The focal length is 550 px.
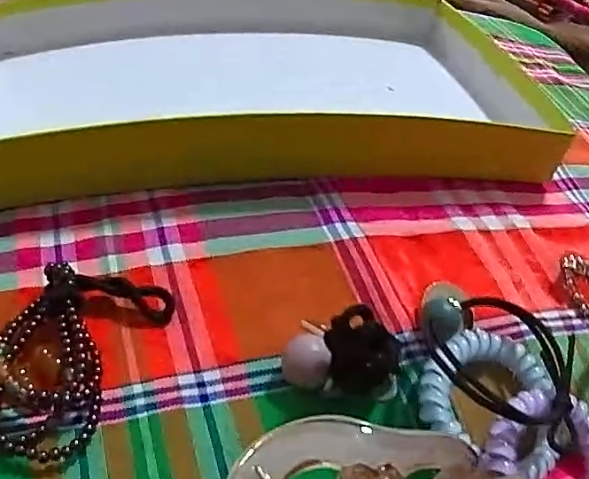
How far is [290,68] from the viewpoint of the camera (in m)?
0.28

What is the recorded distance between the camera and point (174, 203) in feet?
0.65

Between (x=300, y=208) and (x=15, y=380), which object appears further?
(x=300, y=208)

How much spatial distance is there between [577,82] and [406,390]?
34.1 centimetres

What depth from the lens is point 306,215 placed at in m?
0.20

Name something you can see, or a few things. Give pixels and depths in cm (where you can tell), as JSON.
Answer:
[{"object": "coiled hair ties", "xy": [532, 421]}, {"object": "yellow box", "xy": [230, 155], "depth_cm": 19.9}, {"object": "dark bead bracelet", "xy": [41, 386]}]

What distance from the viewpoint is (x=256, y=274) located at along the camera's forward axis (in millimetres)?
180

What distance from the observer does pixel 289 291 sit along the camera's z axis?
177 mm

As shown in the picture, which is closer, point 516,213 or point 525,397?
point 525,397

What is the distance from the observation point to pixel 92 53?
0.28 meters

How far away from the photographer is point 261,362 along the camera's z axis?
157mm

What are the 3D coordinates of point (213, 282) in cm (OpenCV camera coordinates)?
(-2.6, 1.4, 17.5)

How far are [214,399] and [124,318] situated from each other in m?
0.04

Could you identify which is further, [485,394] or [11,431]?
[485,394]

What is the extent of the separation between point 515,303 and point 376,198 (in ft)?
0.22

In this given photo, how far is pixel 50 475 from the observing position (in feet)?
0.40

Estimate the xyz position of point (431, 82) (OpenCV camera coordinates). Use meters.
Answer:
(0.080, -0.094, 0.302)

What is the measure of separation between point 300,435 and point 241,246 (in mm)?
98
